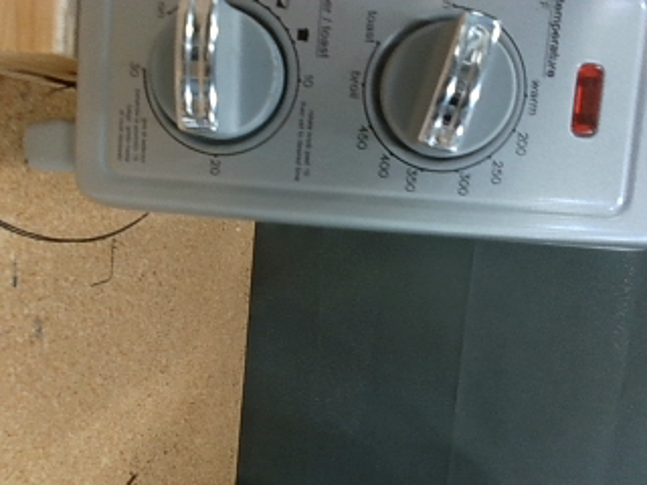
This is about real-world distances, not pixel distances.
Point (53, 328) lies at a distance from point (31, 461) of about 6.2 cm.
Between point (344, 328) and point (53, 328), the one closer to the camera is point (53, 328).
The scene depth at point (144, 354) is 38.6 cm.
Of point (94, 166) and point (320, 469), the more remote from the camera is point (320, 469).
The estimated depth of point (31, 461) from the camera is 29.1 cm.
